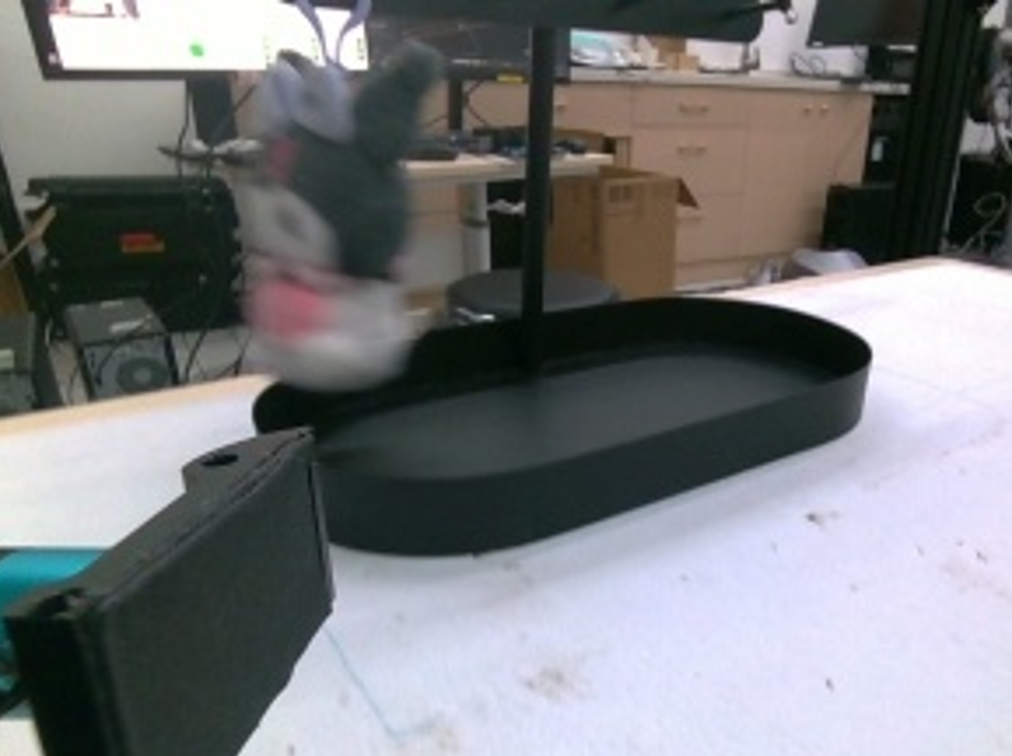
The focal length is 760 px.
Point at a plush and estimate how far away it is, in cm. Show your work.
Location: (320, 194)
Edges: (313, 386), (344, 76)
Size in the image = √((344 - 313)² + (386 - 76)²) = 312 px
Physical size ≈ 12.1 cm
Distance = focal length · physical size / size in the image = 760 · 12.1 / 312 = 29.5 cm
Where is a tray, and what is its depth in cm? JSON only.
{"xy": [495, 449], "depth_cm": 33.6}
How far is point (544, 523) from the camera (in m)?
0.268
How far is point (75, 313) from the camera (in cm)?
156.1
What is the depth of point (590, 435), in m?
0.352
